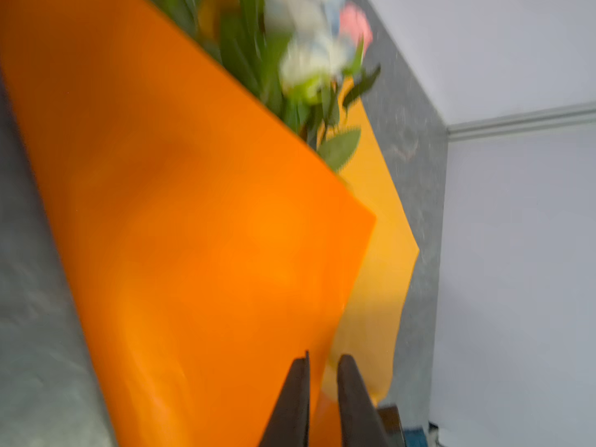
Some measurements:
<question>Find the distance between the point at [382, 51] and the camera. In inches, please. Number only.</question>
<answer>15.9</answer>
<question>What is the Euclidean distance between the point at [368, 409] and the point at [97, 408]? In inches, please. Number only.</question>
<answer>6.7</answer>
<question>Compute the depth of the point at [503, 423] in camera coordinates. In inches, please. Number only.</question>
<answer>24.0</answer>
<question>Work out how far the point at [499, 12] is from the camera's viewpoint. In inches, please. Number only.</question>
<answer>15.2</answer>
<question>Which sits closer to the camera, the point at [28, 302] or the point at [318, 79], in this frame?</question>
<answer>point at [28, 302]</answer>
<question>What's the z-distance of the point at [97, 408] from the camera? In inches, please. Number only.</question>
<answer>6.5</answer>
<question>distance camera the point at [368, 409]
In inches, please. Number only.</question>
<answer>2.7</answer>
